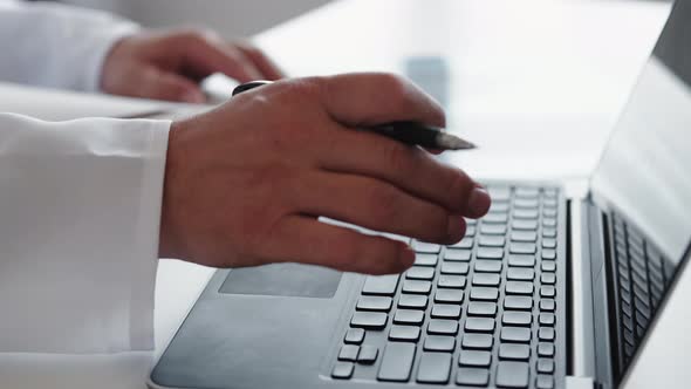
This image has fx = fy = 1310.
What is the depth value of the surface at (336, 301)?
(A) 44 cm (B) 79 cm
B
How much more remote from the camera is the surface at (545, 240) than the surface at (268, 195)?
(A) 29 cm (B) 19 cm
B
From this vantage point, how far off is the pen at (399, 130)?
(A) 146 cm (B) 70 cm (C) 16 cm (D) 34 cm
B
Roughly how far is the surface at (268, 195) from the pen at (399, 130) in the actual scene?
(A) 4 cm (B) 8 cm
B
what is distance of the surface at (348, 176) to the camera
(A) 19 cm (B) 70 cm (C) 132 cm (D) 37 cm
B
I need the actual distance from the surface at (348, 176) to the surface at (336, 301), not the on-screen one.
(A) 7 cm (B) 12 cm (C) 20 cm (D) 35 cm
B
